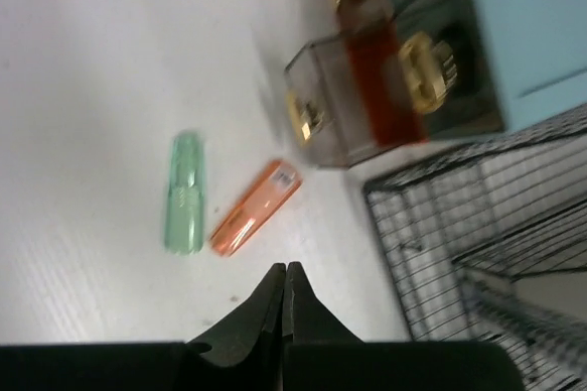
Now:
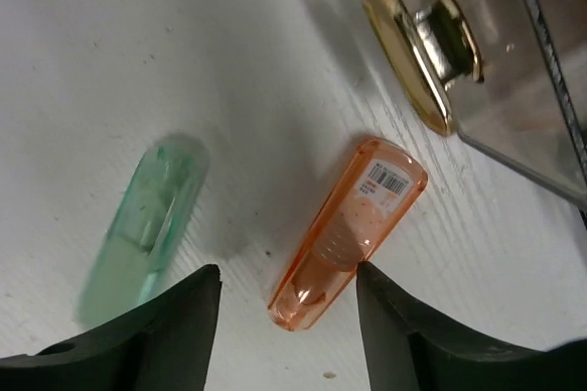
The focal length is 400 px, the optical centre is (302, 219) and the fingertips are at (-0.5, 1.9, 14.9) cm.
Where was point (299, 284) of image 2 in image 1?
[232, 226]
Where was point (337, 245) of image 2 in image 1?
[255, 206]
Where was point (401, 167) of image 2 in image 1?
[290, 173]
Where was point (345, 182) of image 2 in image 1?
[264, 176]
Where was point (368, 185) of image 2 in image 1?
[274, 178]
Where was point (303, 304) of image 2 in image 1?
[231, 239]
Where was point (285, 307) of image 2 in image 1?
[221, 240]
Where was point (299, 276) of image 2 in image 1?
[232, 221]
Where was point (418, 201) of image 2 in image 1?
[297, 196]
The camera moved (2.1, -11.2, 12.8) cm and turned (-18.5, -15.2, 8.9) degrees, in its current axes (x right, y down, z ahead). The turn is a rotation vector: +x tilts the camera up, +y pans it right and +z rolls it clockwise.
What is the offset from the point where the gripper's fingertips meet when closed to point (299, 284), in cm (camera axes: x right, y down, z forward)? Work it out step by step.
In image 1: (232, 226)
Lens distortion: small
Corrected for the turn = (232, 226) rotated by (18.5, 15.2, -8.9) degrees = (330, 96)
Shift in y = 96 − 284 = -188 px
Pixels from centre = 96 − 219 = -123 px
Depth = (focal length × move down − pixels from centre × move ahead) / shift = (400 × (-11.2) − (-123) × 12.8) / (-188) = (-4480 − (-1574.4)) / (-188) = -2905.6 / (-188) = 15.5 cm
Right of the camera = (x − centre x) × depth / focal length = (299 − 302) × 15.5 / 400 = -0.1 cm
Down from the camera = (y − centre y) × depth / focal length = (284 − 219) × 15.5 / 400 = 2.5 cm
From the fingertips = (right, down, depth) − fingertips = (-0.1, 2.5, 15.5) − (-0.5, 1.9, 14.9) = (0.4, 0.6, 0.6) cm
Would closing now pinch that exact spot? yes
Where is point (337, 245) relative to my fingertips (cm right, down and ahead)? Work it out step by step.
In image 1: (255, 206)
Lens distortion: small
Corrected for the turn = (255, 206) rotated by (18.5, 15.2, -8.9) degrees = (350, 70)
Shift in y = 70 − 245 = -175 px
Pixels from centre = 70 − 219 = -149 px
Depth = (focal length × move down − pixels from centre × move ahead) / shift = (400 × (-11.2) − (-149) × 12.8) / (-175) = (-4480 − (-1907.2)) / (-175) = -2572.8 / (-175) = 14.7 cm
Right of the camera = (x − centre x) × depth / focal length = (337 − 302) × 14.7 / 400 = 1.3 cm
Down from the camera = (y − centre y) × depth / focal length = (245 − 219) × 14.7 / 400 = 1.0 cm
From the fingertips = (right, down, depth) − fingertips = (1.3, 1.0, 14.7) − (-0.5, 1.9, 14.9) = (1.8, -0.9, -0.2) cm
Would closing now pinch that exact spot? maybe
